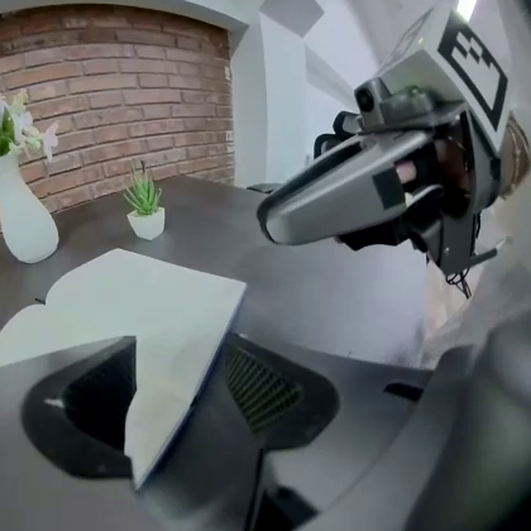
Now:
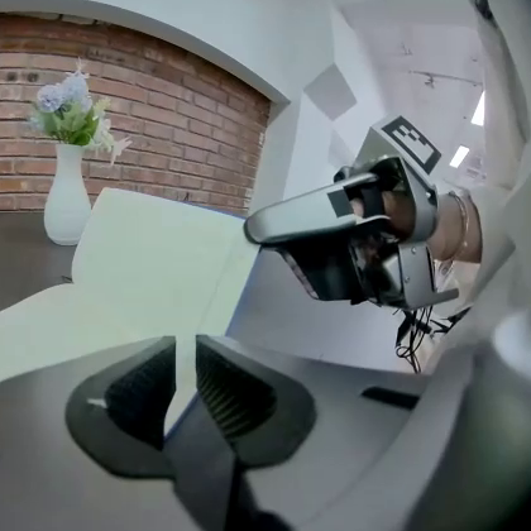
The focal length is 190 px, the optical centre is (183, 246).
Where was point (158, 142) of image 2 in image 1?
[110, 111]
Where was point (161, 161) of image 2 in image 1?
[120, 130]
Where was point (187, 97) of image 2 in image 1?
[128, 53]
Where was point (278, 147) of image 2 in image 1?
[249, 78]
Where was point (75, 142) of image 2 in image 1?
[1, 152]
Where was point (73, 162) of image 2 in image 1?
[10, 174]
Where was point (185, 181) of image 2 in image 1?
[154, 144]
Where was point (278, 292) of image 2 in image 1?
[280, 250]
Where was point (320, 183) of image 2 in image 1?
[306, 108]
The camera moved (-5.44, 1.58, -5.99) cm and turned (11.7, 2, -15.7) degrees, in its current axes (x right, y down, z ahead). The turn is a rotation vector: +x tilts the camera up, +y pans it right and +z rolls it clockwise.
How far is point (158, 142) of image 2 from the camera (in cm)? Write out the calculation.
Same point in image 1: (110, 111)
Lens distortion: too large to triangulate
Depth by eye: about 69.1 cm
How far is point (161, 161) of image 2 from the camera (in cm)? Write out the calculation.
Same point in image 1: (120, 130)
Lens distortion: too large to triangulate
Depth by eye: about 72.6 cm
